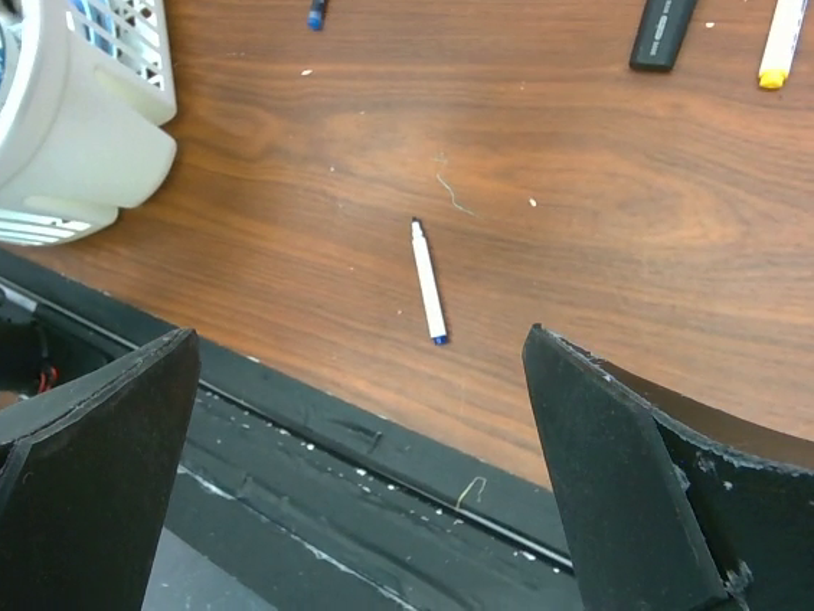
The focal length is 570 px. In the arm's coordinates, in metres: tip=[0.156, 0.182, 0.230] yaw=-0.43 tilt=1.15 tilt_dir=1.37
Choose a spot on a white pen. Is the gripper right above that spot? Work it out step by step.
White pen: at (421, 251)
Where the gripper would land: (529, 375)
Gap right in the picture ≈ -0.064 m
Gap up in the picture ≈ 0.082 m
Picture right, in the arm's axes = (cos(yaw), sin(yaw)) = (cos(-0.43), sin(-0.43)) = (0.909, -0.417)
Picture up, in the arm's axes = (-sin(yaw), cos(yaw)) = (0.417, 0.909)
Move = gap right · picture right + gap up · picture up = -0.064 · (0.909, -0.417) + 0.082 · (0.417, 0.909) = (-0.024, 0.101) m
Goal = tip + move = (0.156, 0.182) + (-0.024, 0.101) = (0.132, 0.283) m
Distance to move = √((-0.024)² + 0.101²) = 0.104 m
Lined up (within 0.02 m)? 0.104 ≥ 0.02, so no
